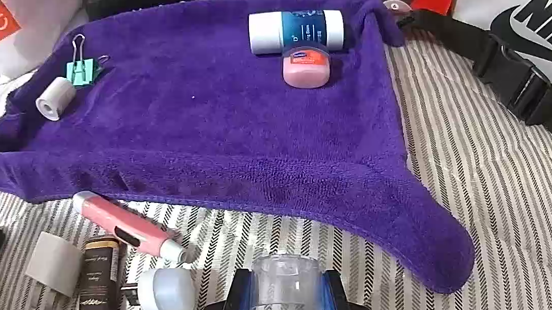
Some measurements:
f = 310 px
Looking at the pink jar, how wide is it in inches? 1.3
